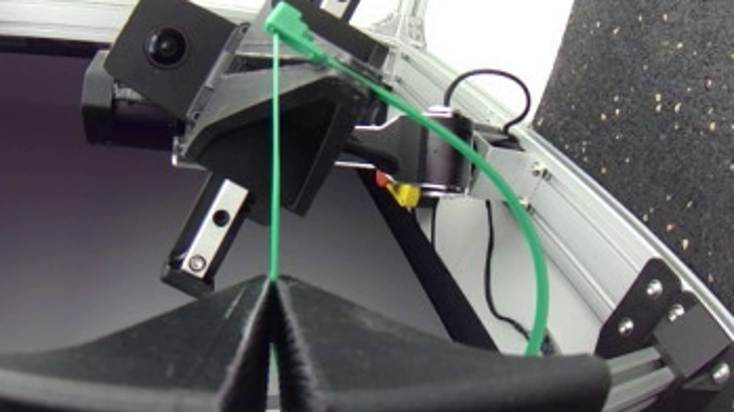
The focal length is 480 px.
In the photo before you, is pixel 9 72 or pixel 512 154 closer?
pixel 512 154

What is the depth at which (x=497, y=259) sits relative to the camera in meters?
0.564

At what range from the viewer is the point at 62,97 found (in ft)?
7.917

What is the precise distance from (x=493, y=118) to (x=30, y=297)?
1.497m

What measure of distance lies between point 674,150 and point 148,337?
401 mm

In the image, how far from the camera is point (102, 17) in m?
0.589

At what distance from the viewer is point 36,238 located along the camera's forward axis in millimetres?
1478

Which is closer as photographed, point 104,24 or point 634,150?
point 634,150

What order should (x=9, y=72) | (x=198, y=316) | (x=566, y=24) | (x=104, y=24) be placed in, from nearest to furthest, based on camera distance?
(x=198, y=316) < (x=566, y=24) < (x=104, y=24) < (x=9, y=72)

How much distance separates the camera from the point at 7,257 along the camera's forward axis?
4.416 feet

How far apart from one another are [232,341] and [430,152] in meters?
0.370

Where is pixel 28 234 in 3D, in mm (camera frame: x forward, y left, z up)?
(1475, 1258, -138)

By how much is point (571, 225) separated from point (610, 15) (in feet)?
0.659

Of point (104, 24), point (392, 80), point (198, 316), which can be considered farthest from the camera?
point (392, 80)

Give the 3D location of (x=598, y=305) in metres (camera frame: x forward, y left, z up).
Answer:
(0.378, -0.204, -0.089)

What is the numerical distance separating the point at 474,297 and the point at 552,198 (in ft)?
0.673

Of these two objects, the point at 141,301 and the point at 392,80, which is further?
the point at 141,301

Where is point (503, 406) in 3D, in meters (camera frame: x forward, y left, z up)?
(0.042, -0.014, -0.019)

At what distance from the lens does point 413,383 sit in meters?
0.044

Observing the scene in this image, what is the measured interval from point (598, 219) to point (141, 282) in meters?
1.530

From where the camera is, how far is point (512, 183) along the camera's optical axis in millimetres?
472

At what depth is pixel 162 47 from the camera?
17.5cm

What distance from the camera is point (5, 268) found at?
130.9 centimetres
